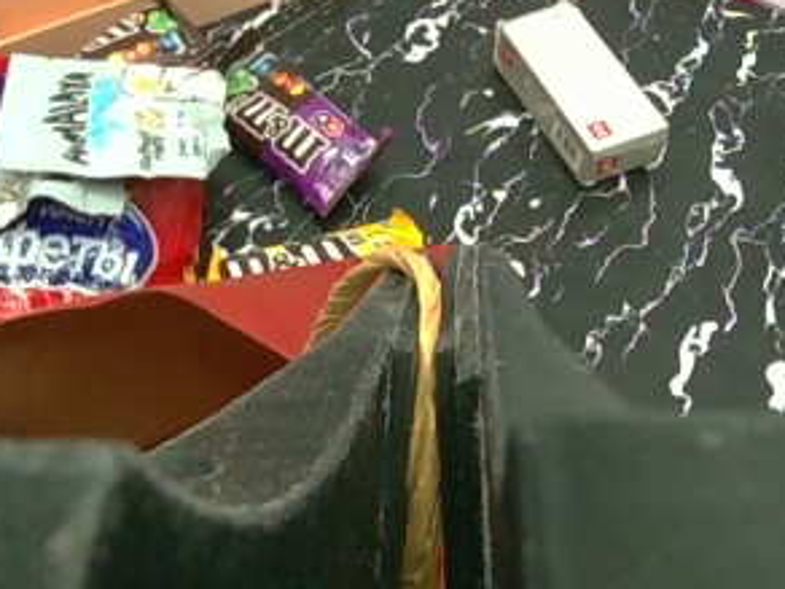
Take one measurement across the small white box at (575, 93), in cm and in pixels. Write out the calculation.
Real span ≈ 6.1 cm
Endpoints: (538, 121), (618, 63)
Apparent span = √((618 - 538)² + (121 - 63)²) = 99 px
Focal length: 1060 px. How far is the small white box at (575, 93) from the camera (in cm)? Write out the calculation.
Distance = focal length × real span / apparent span = 1060 × 6.1 / 99 = 65.3 cm
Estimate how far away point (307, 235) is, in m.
0.58
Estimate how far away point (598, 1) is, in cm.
73.8
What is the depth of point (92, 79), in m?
0.52
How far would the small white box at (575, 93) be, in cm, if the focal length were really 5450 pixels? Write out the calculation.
Distance = focal length × real span / apparent span = 5450 × 6.1 / 99 = 335.8 cm
